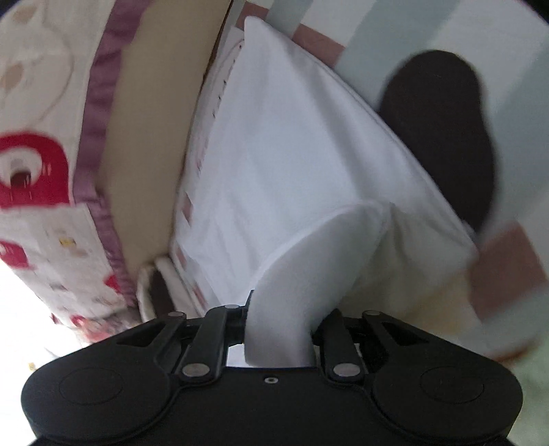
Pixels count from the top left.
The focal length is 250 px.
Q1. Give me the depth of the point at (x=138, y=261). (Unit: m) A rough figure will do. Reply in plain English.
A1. 0.74m, roughly.

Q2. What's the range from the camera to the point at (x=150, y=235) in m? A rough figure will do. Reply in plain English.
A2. It's about 0.67m away.

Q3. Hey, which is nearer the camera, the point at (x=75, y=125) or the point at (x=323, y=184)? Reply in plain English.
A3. The point at (x=323, y=184) is nearer the lens.

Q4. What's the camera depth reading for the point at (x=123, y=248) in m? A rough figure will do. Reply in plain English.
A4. 0.65m.

